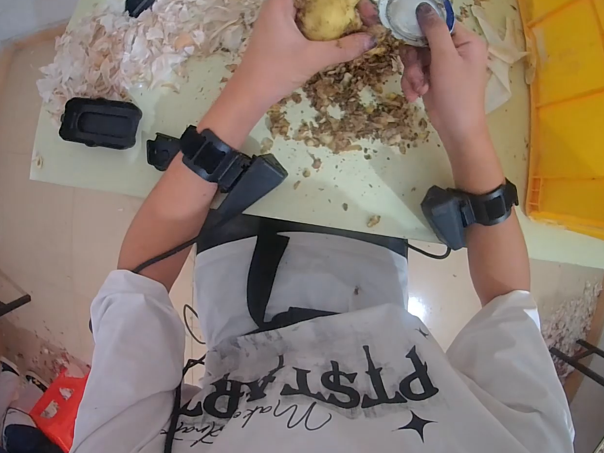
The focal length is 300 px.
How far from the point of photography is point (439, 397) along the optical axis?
0.713 ft

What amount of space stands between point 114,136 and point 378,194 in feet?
0.959

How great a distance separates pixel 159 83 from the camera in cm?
27.9

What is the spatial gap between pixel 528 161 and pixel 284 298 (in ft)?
1.276

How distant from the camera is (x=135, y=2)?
246mm

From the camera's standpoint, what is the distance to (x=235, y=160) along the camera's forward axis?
0.254 metres

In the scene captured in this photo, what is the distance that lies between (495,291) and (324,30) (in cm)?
32.2

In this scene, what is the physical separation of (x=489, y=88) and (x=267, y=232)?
38.0 cm

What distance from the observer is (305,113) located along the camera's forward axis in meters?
0.294

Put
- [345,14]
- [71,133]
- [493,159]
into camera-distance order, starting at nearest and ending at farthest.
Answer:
[345,14]
[493,159]
[71,133]

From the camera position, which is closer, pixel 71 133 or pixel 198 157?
pixel 198 157

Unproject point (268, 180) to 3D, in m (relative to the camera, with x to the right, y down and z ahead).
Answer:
(-0.029, -0.041, 0.262)

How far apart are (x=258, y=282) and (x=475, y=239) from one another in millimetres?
291

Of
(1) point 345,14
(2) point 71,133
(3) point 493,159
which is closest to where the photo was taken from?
(1) point 345,14

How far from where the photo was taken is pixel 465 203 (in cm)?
25.7

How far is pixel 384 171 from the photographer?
30.7cm

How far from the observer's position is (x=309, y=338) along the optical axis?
36.3 centimetres

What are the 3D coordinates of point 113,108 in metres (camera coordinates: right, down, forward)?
(-0.206, -0.127, 0.260)

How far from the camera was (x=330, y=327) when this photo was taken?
0.365 meters

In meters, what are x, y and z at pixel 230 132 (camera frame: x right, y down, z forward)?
(-0.060, -0.078, 0.237)

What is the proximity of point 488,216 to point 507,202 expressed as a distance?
24 millimetres

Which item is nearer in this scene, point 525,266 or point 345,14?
point 345,14

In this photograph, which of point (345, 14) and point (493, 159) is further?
point (493, 159)
